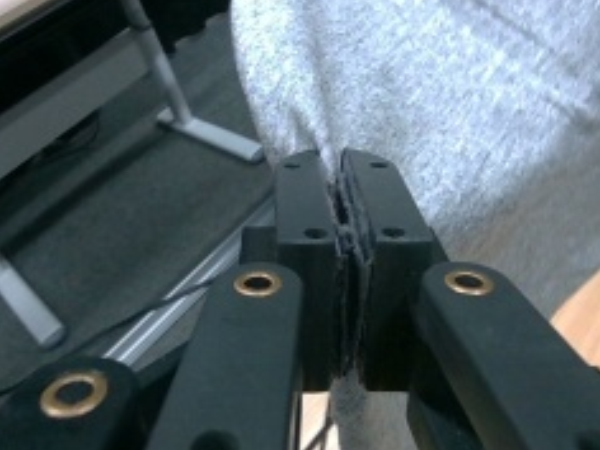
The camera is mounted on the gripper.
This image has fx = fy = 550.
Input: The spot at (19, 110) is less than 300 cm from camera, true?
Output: yes
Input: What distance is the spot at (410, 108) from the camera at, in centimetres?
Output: I'd estimate 15 cm.
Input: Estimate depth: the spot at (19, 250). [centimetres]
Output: Looks like 167 cm.
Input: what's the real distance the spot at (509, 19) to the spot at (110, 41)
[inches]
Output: The distance is about 67 in.
